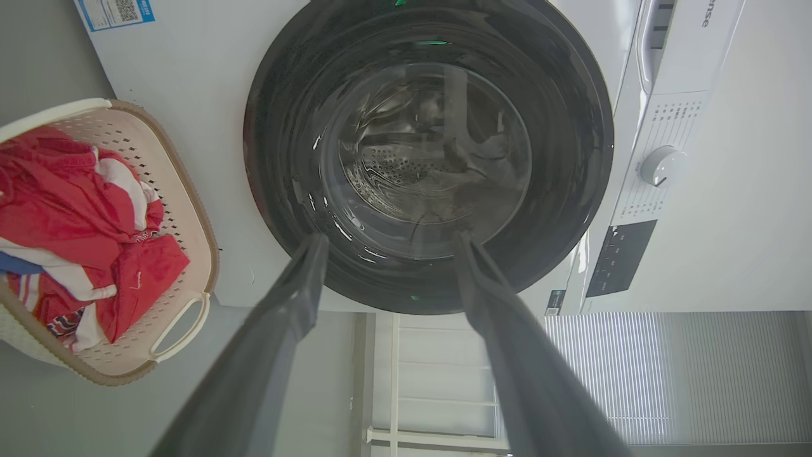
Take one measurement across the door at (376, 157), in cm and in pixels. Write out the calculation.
Real size ≈ 48.0 cm
Edges: (245, 157), (611, 157)
Apparent size = 611 − 245 = 366 px
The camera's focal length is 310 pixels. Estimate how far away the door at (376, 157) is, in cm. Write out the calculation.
Depth = focal length × real size / apparent size = 310 × 48.0 / 366 = 40.7 cm
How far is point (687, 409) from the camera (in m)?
1.595
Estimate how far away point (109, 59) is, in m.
0.418
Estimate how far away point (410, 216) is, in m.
0.545
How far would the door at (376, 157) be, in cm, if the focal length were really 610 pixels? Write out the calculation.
Depth = focal length × real size / apparent size = 610 × 48.0 / 366 = 80.0 cm
